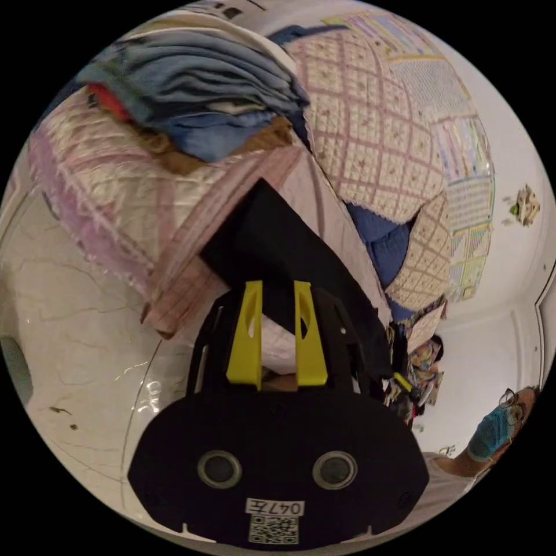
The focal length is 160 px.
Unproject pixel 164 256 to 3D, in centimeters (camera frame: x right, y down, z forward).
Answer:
(-17.2, -4.0, 20.7)

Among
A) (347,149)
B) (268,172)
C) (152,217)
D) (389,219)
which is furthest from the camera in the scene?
(389,219)

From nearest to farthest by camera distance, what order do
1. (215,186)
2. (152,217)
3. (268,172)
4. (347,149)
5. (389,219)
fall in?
(152,217)
(215,186)
(268,172)
(347,149)
(389,219)

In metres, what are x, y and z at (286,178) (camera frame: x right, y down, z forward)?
(0.022, -0.323, 0.448)

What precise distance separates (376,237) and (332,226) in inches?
26.87

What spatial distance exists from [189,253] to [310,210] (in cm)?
43.2

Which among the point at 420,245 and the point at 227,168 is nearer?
the point at 227,168

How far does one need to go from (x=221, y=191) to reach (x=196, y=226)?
96 mm

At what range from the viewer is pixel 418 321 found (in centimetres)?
185.2

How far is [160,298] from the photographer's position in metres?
0.213

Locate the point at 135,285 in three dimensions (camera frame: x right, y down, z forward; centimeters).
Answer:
(-23.1, 0.3, 20.2)

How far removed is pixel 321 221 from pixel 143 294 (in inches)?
22.22

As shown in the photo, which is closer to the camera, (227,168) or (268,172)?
(227,168)

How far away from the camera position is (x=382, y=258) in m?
1.203

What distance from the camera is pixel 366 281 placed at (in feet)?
3.128

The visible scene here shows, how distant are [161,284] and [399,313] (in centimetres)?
214.3

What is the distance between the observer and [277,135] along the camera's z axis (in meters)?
0.454

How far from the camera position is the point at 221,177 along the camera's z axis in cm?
27.9

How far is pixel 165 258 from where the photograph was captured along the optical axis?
0.208 m

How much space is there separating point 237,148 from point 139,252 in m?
0.318

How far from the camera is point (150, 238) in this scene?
0.193m

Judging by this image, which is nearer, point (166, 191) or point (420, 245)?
point (166, 191)

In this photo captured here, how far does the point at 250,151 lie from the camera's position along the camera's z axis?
0.361 metres
